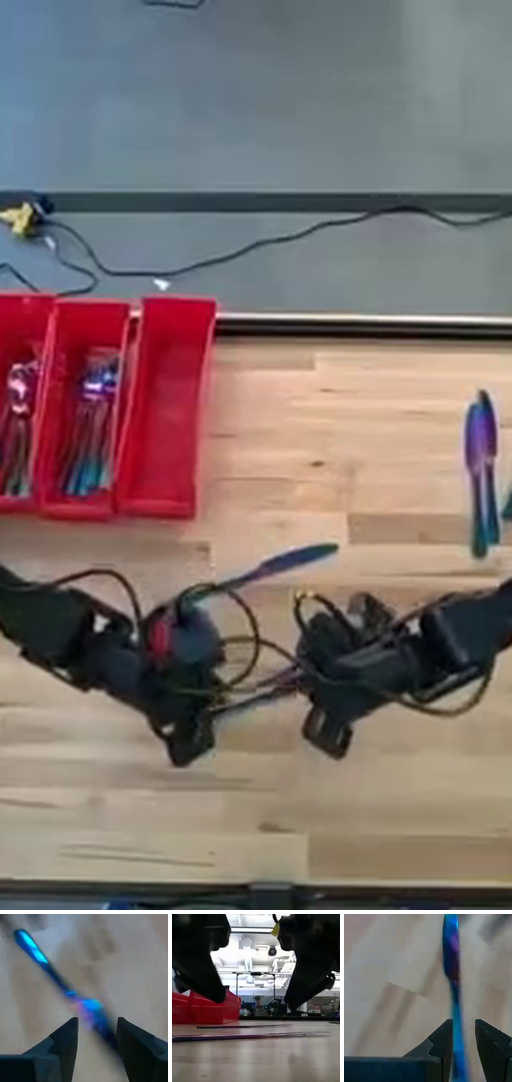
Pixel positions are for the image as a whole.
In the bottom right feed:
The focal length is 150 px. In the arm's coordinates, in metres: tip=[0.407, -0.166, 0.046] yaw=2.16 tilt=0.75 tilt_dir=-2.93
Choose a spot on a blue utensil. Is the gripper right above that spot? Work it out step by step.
Blue utensil: at (453, 984)
Going straight down, the gripper lands at: (439, 1035)
Error right in the image ~ 0.016 m
Error up in the image ~ 0.064 m
Image right, in the arm's axes = (cos(yaw), sin(yaw)) = (cos(2.16), sin(2.16)) = (-0.556, 0.831)
Image up, in the arm's axes = (-sin(yaw), cos(yaw)) = (-0.831, -0.556)
Move = error right * image right + error up * image up = 0.016 * (-0.556, 0.831) + 0.064 * (-0.831, -0.556) = (-0.062, -0.022) m
New position = tip + move = (0.407, -0.166) + (-0.062, -0.022) = (0.345, -0.188) m
Length of the move = sqrt((-0.062)**2 + (-0.022)**2) = 0.066 m
Lined up (within 0.02 m)? 0.066 >= 0.02, so no
